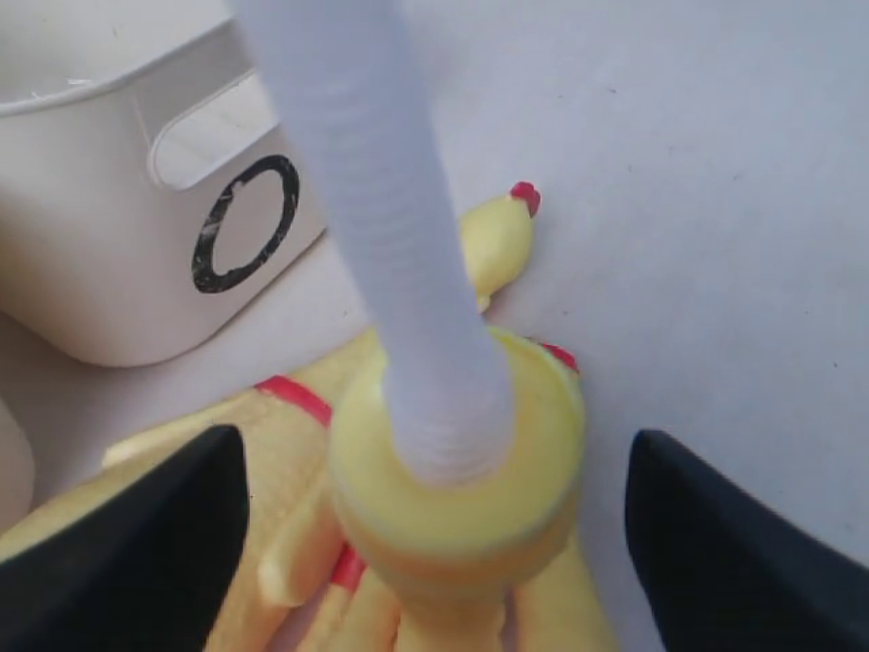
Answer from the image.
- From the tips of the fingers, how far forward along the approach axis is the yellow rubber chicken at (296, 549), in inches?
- Still 2.4 in.
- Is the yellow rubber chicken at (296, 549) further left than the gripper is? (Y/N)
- Y
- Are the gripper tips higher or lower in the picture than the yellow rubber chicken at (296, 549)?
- The gripper tips are higher in the picture.
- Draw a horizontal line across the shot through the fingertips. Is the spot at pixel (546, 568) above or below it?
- The spot at pixel (546, 568) appears below the fingertips in the shot.
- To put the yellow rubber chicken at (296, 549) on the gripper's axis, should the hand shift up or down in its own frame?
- Move down.
